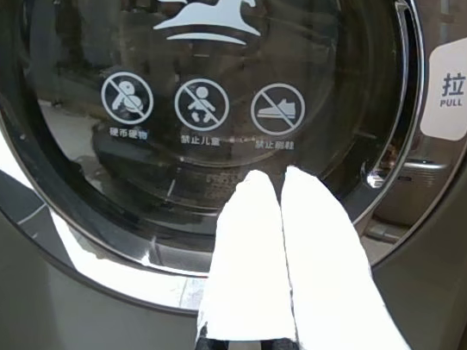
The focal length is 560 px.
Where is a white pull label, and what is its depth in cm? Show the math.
Position in the image: (457, 55)
Opposite edges: (445, 138), (459, 39)
Size in the image = √((459 - 445)² + (138 - 39)²) = 100 px
True size ≈ 9.3 cm
Distance from the camera = focal length × true size / size in the image = 560 × 9.3 / 100 = 52.1 cm
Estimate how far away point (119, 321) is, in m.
0.720
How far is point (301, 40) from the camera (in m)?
0.520
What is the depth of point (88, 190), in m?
0.615
